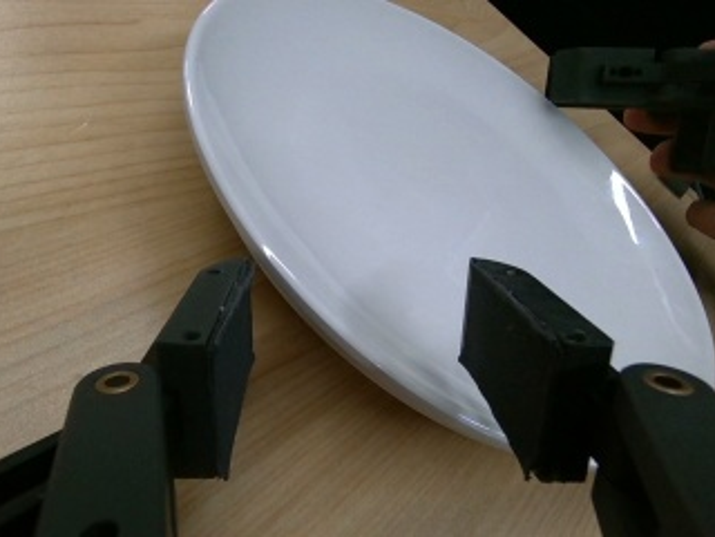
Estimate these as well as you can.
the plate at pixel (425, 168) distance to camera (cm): 20
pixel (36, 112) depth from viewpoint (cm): 13
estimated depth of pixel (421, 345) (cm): 14
